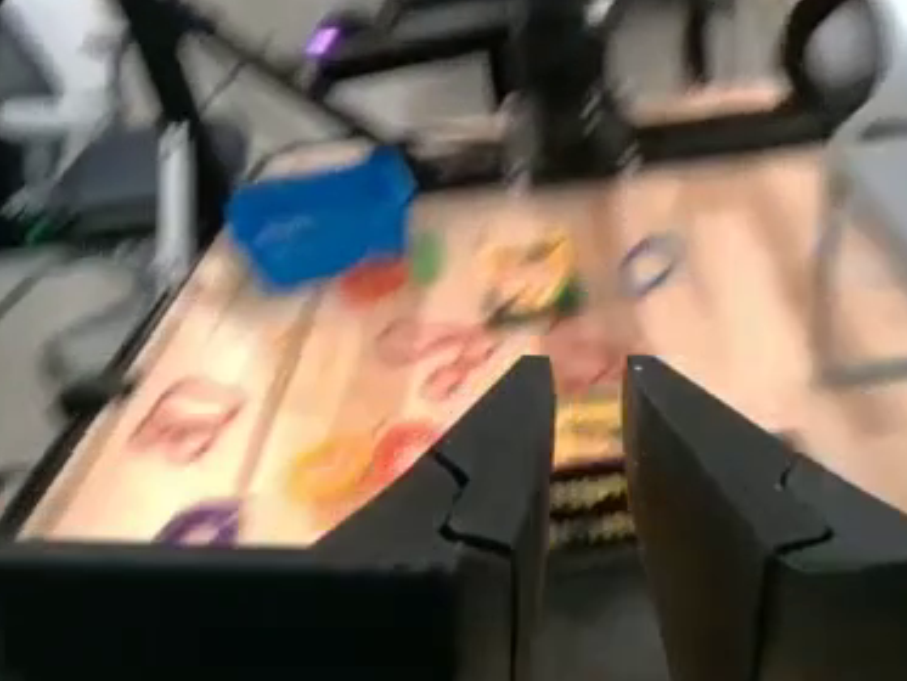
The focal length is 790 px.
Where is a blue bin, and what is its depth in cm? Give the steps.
Position in the image: (312, 222)
Endpoints: (238, 244), (412, 198)
Size in the image = √((412 - 238)² + (244 - 198)²) = 180 px
Real size ≈ 15.7 cm
Distance from the camera = focal length · real size / size in the image = 790 · 15.7 / 180 = 68.9 cm
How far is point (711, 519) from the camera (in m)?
0.070
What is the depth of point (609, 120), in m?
0.751
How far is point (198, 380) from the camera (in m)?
0.581
